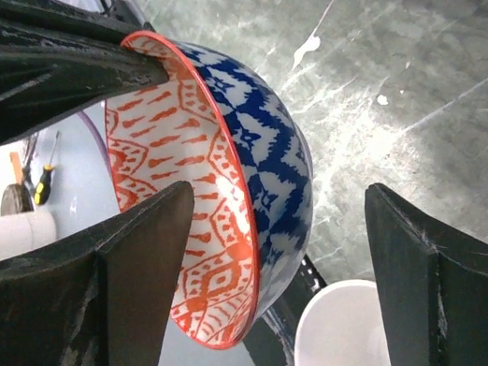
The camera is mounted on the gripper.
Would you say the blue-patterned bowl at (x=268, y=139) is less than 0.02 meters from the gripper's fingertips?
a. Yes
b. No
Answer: b. No
